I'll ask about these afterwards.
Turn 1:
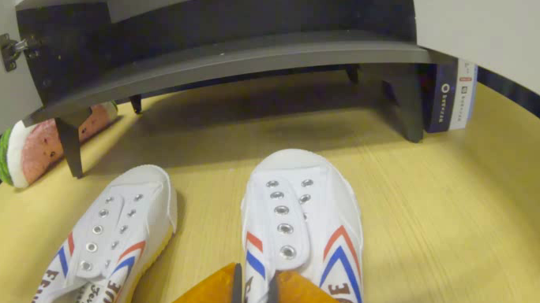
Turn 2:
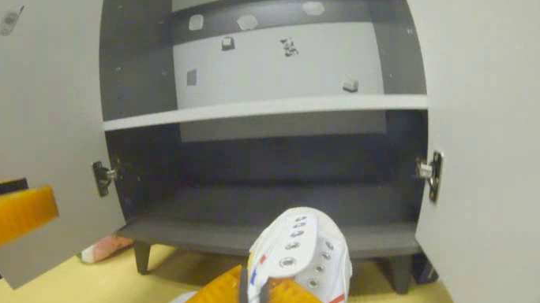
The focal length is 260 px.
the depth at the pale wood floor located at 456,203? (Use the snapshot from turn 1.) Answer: 19.1 cm
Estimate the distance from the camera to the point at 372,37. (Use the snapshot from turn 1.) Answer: 27.1 cm
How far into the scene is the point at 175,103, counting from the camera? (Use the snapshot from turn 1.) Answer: 52.3 cm
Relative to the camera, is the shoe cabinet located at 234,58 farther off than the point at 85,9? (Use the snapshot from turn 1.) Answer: No
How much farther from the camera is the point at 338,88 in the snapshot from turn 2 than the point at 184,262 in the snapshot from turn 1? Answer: 35.3 cm
